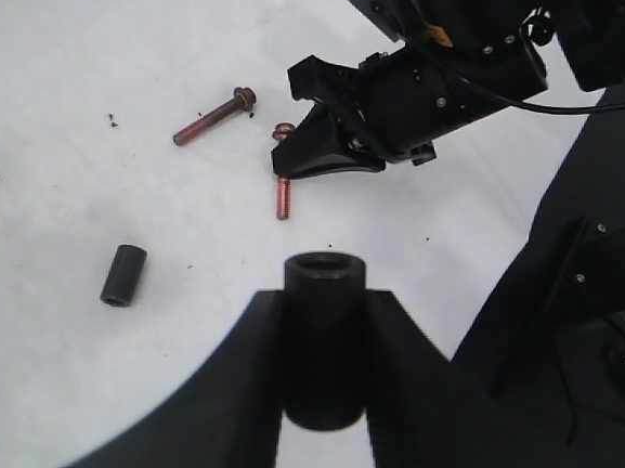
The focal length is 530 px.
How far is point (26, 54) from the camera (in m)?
0.366
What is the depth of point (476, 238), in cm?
45.5
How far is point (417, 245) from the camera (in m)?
0.427
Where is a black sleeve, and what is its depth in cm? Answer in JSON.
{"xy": [324, 364], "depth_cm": 10.2}
